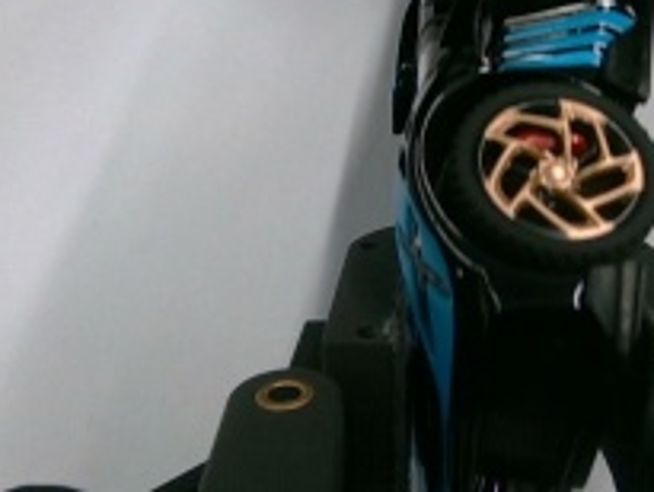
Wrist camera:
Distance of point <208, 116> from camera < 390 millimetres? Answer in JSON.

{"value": true}

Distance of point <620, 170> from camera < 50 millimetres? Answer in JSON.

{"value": false}

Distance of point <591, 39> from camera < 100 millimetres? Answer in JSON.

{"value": true}

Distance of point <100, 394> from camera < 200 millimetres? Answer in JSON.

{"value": true}

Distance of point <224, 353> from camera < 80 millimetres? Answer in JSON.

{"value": false}

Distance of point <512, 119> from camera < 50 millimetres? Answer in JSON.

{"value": false}

